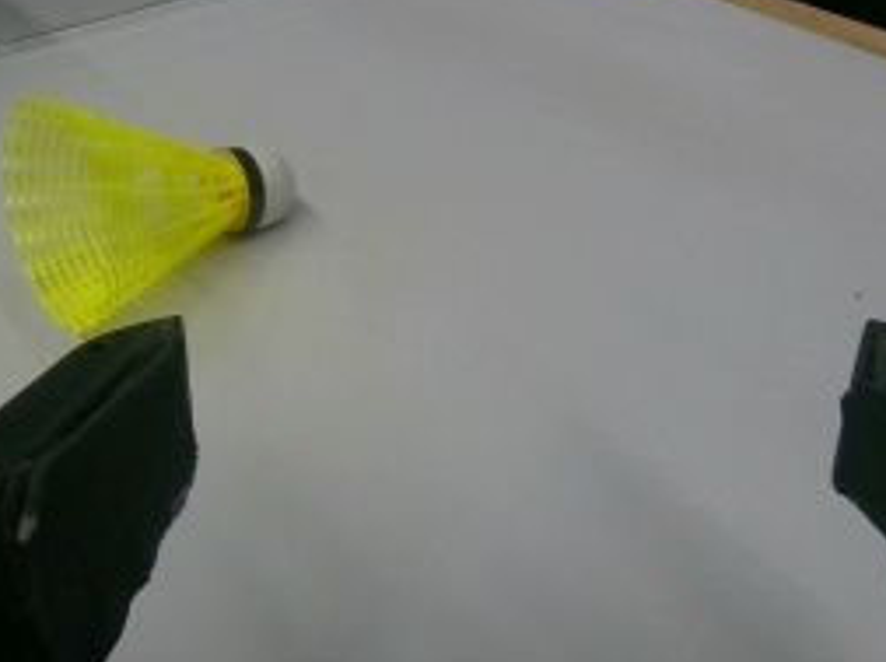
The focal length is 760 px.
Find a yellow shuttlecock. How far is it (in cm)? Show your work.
Location: (120, 197)
Edge pixels: (110, 318), (156, 134)
Apparent span = sqrt((156 - 110)^2 + (318 - 134)^2) = 190 px
Actual span ≈ 5.4 cm
Distance = focal length * actual span / apparent span = 760 * 5.4 / 190 = 21.6 cm
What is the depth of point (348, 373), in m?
0.21
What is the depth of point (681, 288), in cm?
23.8
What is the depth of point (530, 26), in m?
0.38
